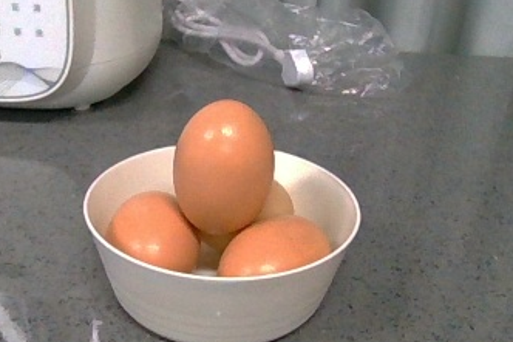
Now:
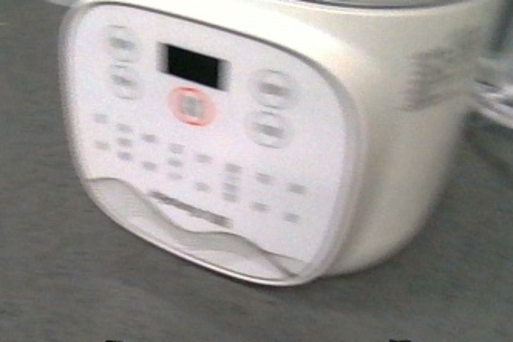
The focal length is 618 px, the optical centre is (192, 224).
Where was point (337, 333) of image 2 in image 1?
[96, 132]
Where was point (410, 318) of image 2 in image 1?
[146, 121]
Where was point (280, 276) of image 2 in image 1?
[44, 87]
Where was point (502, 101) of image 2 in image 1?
[195, 21]
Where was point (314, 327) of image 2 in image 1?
[79, 132]
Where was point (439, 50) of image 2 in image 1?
out of view
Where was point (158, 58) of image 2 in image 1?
out of view
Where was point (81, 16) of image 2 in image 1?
out of view
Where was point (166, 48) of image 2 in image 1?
out of view
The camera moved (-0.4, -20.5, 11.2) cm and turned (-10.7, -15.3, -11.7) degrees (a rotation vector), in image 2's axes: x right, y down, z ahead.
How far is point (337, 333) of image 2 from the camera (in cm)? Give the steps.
Same point in image 1: (96, 132)
Lens distortion: small
With the camera's turn undone = (96, 132) rotated by (10.7, 15.3, 11.7) degrees = (295, 8)
Disparity in y = 8 − 333 = -325 px
Pixels from centre = 8 − 224 = -216 px
Depth = (focal length × move down − pixels from centre × move ahead) / disparity = (618 × (-20.5) − (-216) × 11.2) / (-325) = (-12669 − (-2419.2)) / (-325) = -10249.8 / (-325) = 31.5 cm
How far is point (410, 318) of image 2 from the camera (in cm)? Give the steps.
Same point in image 1: (146, 121)
Lens distortion: small
With the camera's turn undone = (146, 121) rotated by (10.7, 15.3, 11.7) degrees = (350, 3)
Disparity in y = 3 − 318 = -315 px
Pixels from centre = 3 − 224 = -221 px
Depth = (focal length × move down − pixels from centre × move ahead) / disparity = (618 × (-20.5) − (-221) × 11.2) / (-315) = (-12669 − (-2475.2)) / (-315) = -10193.8 / (-315) = 32.4 cm
